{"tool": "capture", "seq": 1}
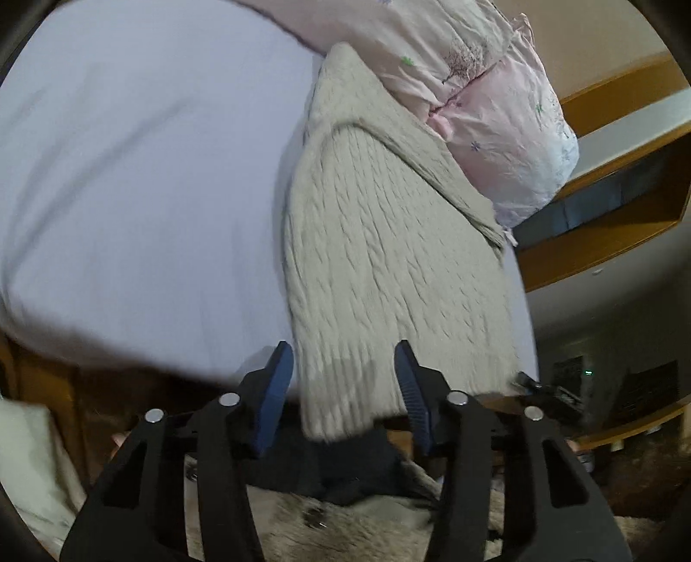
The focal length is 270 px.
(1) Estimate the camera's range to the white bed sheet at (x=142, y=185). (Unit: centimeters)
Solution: 10
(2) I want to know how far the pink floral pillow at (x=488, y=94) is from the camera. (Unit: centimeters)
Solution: 40
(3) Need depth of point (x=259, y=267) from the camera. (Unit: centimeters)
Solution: 14
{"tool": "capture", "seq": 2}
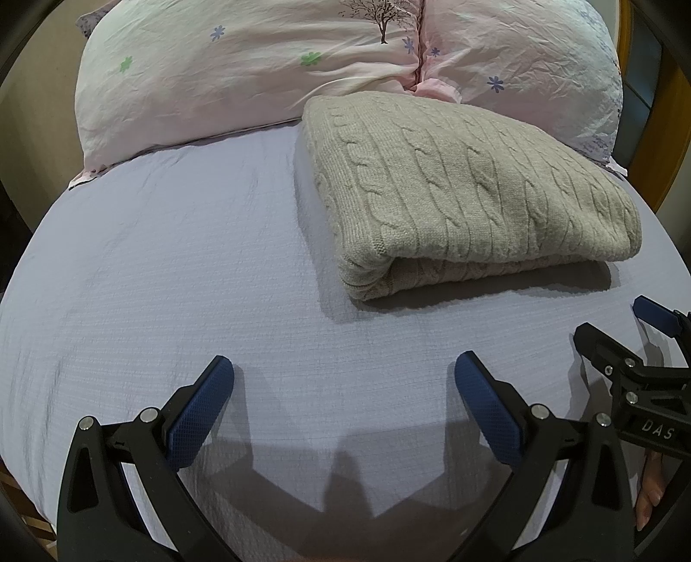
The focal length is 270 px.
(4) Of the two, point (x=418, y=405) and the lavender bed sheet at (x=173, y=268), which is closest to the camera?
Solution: point (x=418, y=405)
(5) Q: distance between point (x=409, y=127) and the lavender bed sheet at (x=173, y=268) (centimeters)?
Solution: 16
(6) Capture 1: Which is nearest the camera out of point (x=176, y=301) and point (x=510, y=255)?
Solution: point (x=176, y=301)
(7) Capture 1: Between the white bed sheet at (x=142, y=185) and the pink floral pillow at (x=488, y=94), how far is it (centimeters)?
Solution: 61
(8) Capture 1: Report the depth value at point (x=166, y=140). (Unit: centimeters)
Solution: 12
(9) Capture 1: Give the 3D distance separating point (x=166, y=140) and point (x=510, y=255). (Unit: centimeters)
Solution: 80
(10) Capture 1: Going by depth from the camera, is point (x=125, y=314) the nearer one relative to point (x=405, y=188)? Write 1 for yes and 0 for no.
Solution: 1
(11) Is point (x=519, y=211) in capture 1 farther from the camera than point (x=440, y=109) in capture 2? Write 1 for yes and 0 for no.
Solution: 1
